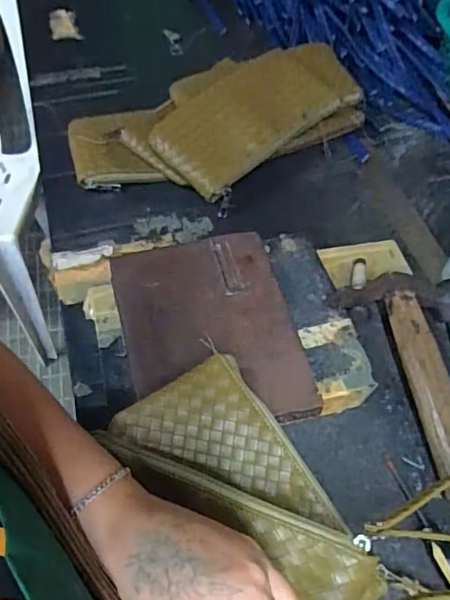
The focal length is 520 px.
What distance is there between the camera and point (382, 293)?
1.606 feet

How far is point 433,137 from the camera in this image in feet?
2.287

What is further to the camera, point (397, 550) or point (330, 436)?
point (330, 436)

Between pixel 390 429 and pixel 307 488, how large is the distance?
0.110 meters

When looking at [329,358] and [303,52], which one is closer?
[329,358]

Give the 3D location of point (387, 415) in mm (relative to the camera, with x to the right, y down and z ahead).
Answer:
(135, 100, 449)

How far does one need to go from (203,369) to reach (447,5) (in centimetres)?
59.2

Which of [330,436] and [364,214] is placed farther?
[364,214]

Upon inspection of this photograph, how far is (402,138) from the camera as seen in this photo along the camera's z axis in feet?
2.296

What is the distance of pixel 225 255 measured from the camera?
1.542 ft

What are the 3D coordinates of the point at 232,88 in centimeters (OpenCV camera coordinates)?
(0.3, -22.6, 65.2)

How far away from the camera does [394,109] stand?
28.35 inches

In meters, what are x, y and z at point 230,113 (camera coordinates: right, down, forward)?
(0.001, -0.193, 0.630)

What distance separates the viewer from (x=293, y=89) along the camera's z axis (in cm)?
65.9

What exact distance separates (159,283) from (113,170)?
0.238 meters

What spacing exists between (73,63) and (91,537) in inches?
28.69

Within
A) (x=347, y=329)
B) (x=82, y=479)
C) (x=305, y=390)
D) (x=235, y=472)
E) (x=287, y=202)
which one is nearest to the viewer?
(x=82, y=479)

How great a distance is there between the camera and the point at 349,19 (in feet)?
2.488

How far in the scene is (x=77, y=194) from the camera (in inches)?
25.06

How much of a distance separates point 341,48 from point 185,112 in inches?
10.16

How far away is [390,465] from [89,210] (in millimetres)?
422

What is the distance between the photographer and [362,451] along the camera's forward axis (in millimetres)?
429

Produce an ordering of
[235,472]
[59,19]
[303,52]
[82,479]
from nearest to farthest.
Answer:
[82,479] → [235,472] → [303,52] → [59,19]
